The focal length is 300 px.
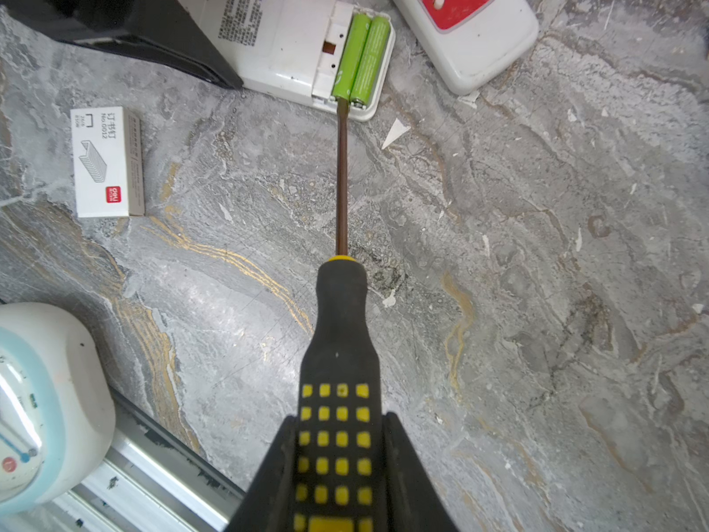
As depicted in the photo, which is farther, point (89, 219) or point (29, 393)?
point (89, 219)

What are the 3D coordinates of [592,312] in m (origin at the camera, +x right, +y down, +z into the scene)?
(0.142, 0.026, 0.187)

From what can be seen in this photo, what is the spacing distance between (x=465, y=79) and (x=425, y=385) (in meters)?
0.166

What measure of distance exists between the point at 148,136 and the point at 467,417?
25.2cm

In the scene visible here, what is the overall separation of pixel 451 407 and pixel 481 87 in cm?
18.1

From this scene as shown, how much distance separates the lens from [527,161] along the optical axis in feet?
0.598

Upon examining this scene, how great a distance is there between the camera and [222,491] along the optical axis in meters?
0.190

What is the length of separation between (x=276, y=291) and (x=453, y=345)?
112 mm

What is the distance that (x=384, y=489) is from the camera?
0.214 feet

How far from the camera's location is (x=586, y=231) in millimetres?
185

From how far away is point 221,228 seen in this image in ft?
0.580

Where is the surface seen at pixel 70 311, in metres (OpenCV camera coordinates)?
(-0.177, 0.027, 0.175)

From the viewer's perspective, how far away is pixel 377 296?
18.2cm

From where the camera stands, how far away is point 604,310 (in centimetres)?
18.8

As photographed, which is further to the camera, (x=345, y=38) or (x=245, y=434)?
(x=245, y=434)

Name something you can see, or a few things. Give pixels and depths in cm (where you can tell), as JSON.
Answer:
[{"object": "screwdriver", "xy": [340, 350]}, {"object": "pale clock", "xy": [1, 414], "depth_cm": 14.7}, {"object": "staple box", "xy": [107, 161], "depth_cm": 15.8}, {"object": "worktop", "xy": [578, 322], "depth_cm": 18.7}]

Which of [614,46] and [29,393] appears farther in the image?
[614,46]

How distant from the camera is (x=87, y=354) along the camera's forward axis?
6.44 inches
